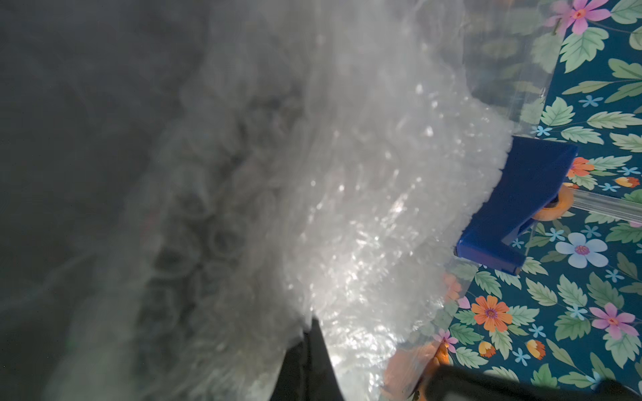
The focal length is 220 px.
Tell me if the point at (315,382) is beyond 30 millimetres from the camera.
Yes
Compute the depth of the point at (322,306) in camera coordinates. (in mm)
About 99 millimetres
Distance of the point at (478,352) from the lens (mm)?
About 655 millimetres
